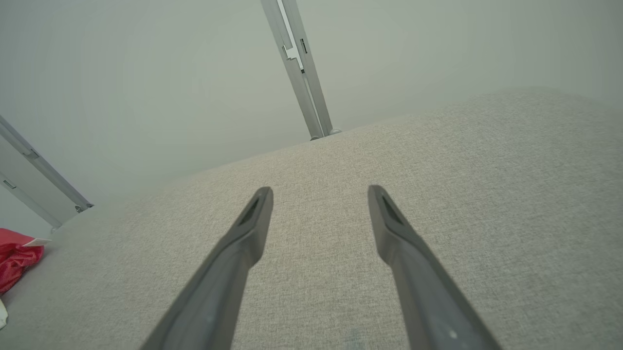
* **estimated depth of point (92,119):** 0.74 metres.
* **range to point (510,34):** 0.57 metres.
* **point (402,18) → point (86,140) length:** 1.04 metres.
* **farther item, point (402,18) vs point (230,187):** Point (402,18).
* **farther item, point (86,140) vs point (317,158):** Point (86,140).
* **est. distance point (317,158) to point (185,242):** 0.22 metres.
